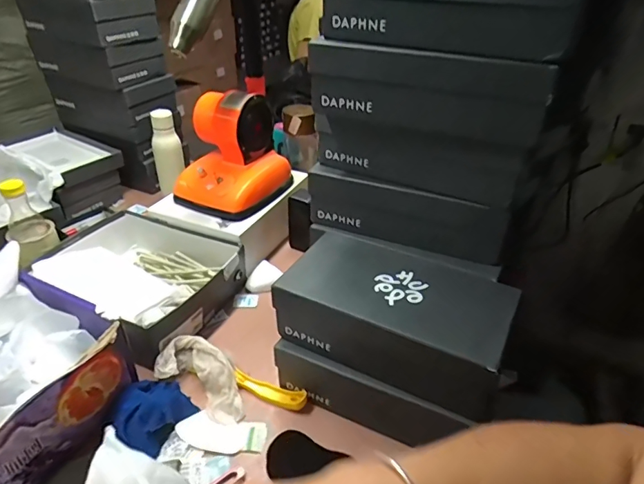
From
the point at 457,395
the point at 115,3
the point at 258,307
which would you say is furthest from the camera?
the point at 115,3

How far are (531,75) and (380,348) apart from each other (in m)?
0.355

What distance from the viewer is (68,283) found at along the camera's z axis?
0.802 metres

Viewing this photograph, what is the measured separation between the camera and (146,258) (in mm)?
952

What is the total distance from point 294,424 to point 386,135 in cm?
43.1

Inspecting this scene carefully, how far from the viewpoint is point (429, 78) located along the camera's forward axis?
552 millimetres

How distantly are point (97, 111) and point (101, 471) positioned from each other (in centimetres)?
96.1

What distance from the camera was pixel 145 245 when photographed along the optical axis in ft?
3.278

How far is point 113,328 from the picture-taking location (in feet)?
2.054

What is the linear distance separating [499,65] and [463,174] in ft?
0.497

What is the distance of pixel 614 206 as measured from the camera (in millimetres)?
894

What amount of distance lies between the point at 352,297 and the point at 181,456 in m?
0.311

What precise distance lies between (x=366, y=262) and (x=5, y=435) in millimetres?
481

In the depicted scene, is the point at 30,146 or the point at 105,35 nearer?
the point at 105,35

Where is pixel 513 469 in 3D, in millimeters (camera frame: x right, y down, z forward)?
(112, 132, 272)

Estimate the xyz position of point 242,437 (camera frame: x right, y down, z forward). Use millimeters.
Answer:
(-111, 271, 649)

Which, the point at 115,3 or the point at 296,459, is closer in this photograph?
the point at 296,459

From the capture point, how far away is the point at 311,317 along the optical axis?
0.627 metres

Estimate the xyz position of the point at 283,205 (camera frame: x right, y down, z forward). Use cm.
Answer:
(-8.0, -7.7, 96.9)

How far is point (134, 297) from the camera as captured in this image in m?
0.792

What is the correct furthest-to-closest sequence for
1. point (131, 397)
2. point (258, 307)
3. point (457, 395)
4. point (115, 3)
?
point (115, 3)
point (258, 307)
point (131, 397)
point (457, 395)

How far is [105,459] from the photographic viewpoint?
0.448 m

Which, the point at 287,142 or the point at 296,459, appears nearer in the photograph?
the point at 296,459
